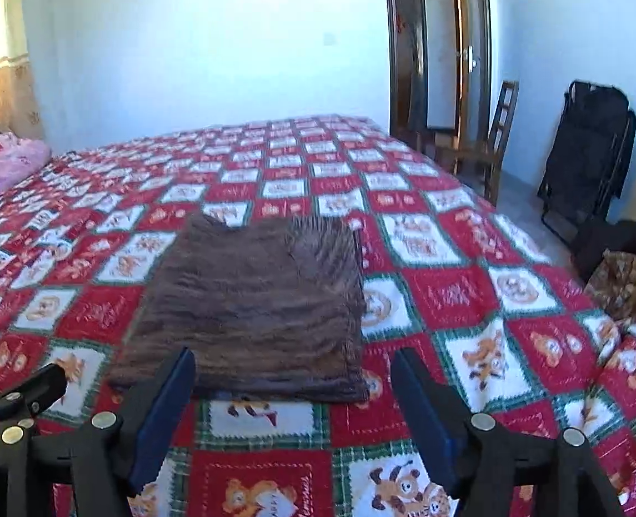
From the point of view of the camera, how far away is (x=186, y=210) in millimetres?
516

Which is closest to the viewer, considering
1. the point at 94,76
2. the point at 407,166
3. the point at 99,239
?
the point at 99,239

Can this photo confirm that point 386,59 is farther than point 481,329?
Yes

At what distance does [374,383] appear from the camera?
247 millimetres

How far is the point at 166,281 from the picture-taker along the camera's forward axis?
0.327m

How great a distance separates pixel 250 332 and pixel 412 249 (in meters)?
0.229

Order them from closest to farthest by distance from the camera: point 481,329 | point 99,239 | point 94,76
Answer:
point 481,329, point 99,239, point 94,76

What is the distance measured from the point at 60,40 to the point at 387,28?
7.366ft

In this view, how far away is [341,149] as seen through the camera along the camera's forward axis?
792 mm

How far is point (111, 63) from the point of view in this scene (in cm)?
168.5

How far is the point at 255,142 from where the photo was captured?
925 mm

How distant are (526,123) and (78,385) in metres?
2.601

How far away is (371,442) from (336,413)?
0.110 ft

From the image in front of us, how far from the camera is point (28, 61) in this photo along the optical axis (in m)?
1.204

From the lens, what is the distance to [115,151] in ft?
3.523

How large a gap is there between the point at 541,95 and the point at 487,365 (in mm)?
2283

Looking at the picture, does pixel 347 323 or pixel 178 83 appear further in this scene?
pixel 178 83

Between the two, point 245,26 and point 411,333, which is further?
point 245,26

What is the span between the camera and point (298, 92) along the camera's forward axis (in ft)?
6.494

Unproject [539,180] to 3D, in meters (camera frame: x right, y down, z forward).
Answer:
(1.500, -0.517, 1.915)

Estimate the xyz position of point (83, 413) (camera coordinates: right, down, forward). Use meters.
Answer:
(-0.173, 0.117, 0.193)

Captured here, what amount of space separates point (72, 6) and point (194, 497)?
2.759m

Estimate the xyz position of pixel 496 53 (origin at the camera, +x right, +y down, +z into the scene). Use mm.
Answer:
(1401, -1556, 2017)
